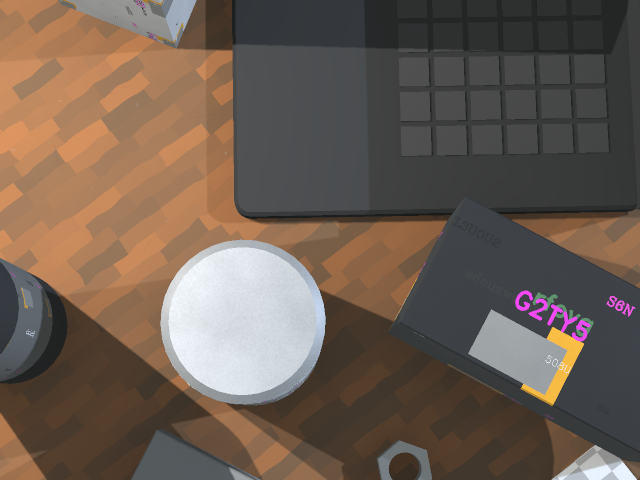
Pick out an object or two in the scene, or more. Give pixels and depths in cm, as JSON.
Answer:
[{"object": "can", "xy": [243, 322], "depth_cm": 55.8}]

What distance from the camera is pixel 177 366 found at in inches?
21.93

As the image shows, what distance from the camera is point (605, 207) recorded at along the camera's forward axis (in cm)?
66.7

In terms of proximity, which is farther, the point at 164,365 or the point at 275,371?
the point at 164,365

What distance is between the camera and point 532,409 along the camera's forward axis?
0.653 m

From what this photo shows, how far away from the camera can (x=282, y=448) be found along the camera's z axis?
659mm

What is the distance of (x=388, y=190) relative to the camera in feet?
2.185

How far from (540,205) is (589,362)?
0.108 meters

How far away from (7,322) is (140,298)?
139mm

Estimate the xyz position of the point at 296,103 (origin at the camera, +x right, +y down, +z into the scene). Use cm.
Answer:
(-1.3, -7.3, 67.2)

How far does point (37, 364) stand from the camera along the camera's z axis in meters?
0.632

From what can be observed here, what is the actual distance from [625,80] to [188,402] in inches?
11.47

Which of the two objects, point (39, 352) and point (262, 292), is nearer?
point (262, 292)

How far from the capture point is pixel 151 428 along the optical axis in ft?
2.163

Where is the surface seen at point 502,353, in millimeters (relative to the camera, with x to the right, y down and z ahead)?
(86, 53, 590)

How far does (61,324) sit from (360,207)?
16.8cm

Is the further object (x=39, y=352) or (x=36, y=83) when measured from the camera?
(x=36, y=83)

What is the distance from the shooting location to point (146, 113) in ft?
2.239
